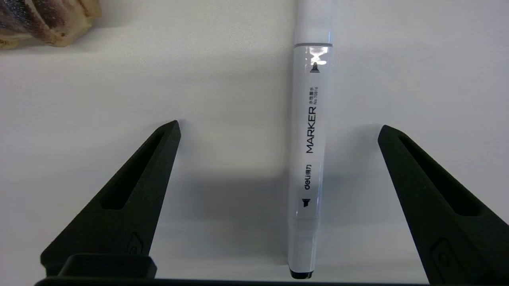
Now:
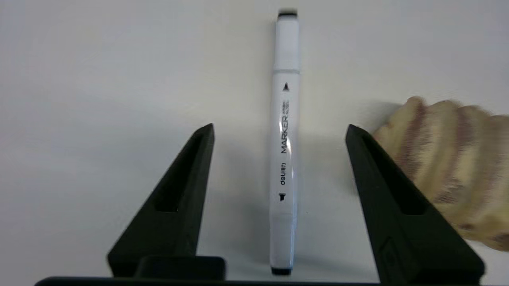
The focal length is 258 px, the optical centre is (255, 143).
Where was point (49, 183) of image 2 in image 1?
out of view
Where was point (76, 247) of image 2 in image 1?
out of view
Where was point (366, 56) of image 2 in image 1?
out of view
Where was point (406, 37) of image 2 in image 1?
out of view
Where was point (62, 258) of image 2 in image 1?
out of view
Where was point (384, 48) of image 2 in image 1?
out of view
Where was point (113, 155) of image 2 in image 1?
out of view
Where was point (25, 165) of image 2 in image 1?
out of view
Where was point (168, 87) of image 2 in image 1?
out of view
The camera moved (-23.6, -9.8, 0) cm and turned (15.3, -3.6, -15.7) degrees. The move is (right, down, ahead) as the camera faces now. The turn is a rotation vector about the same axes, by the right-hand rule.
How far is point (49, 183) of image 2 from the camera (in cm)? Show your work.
Match in image 1: out of view, so can't triangulate
Depth ≈ 16.8 cm
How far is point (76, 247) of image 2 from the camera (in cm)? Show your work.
Match in image 1: out of view, so can't triangulate
Depth ≈ 16.0 cm
